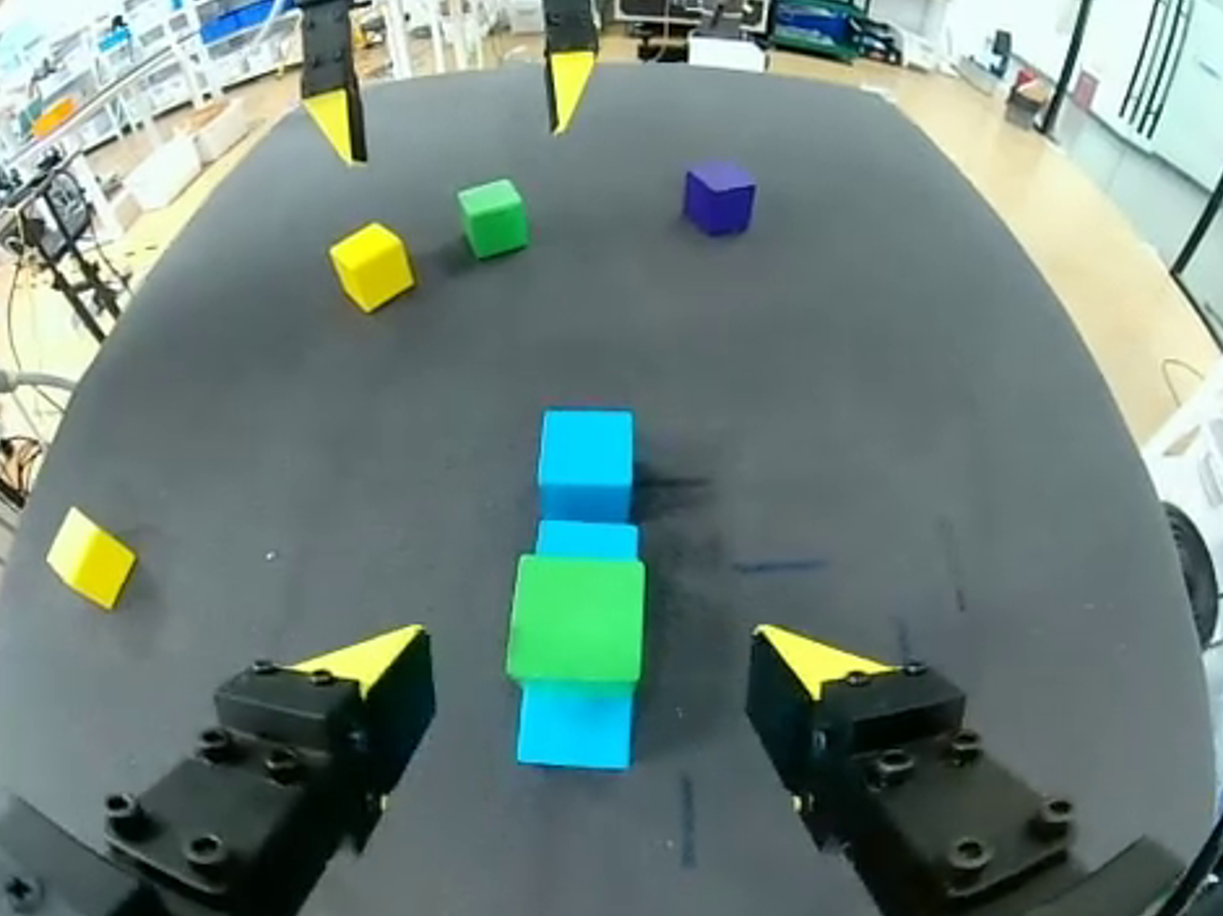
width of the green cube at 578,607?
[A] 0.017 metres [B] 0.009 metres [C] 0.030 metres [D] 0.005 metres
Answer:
[C]
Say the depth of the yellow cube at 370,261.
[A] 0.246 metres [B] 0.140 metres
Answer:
[A]
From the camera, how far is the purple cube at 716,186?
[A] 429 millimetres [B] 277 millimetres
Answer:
[B]
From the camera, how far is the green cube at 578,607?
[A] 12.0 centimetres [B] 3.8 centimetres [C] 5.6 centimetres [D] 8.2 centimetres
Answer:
[A]
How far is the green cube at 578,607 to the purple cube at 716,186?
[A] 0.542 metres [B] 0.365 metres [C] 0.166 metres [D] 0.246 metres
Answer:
[D]
